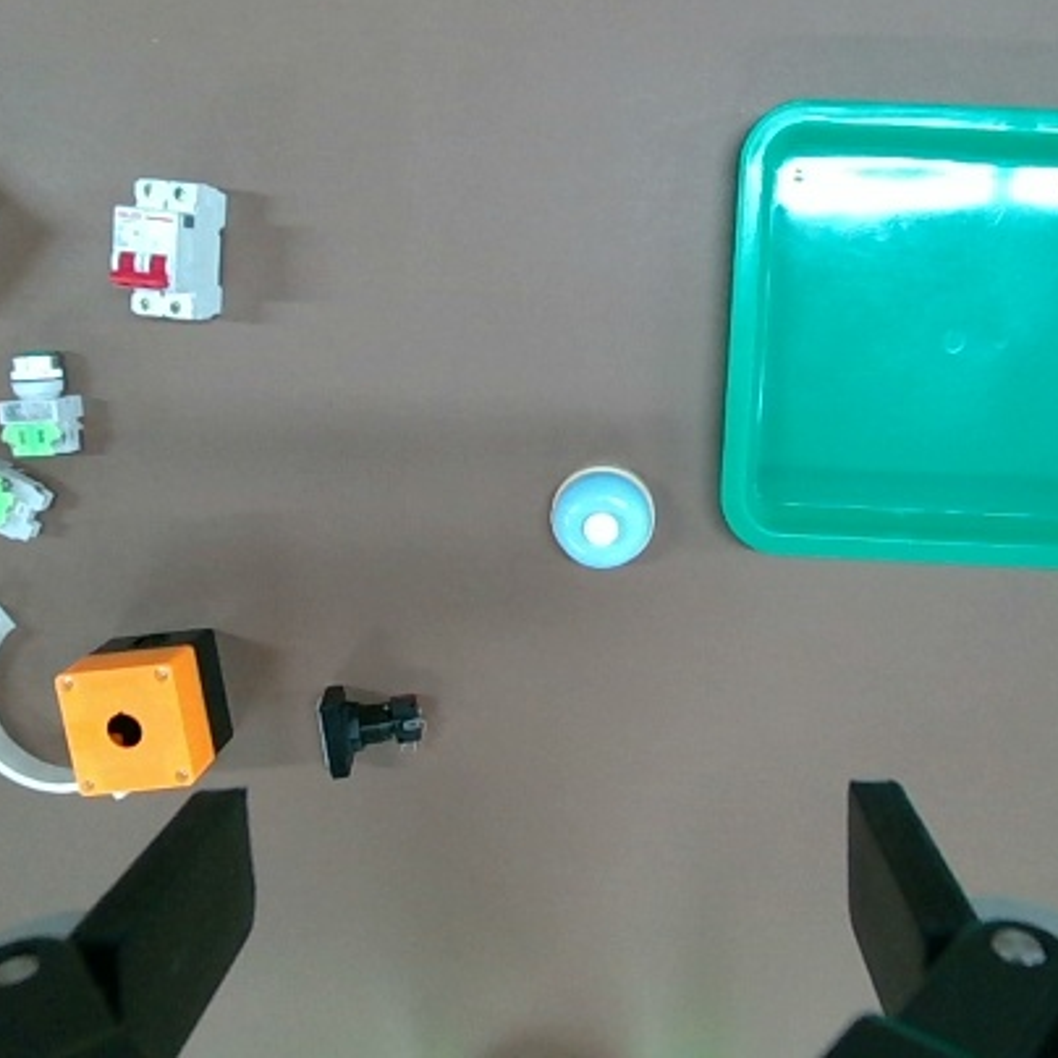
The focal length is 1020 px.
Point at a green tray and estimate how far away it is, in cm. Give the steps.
Pixel: (1020, 349)
Endpoints: (1015, 565), (1035, 110)
Size in the image = √((1035 - 1015)² + (565 - 110)²) = 455 px
Physical size ≈ 26.6 cm
Distance from the camera = focal length · physical size / size in the image = 1020 · 26.6 / 455 = 59.6 cm
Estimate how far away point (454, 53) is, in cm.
60.1
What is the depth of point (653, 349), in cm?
62.4
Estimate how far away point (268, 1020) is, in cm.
70.9
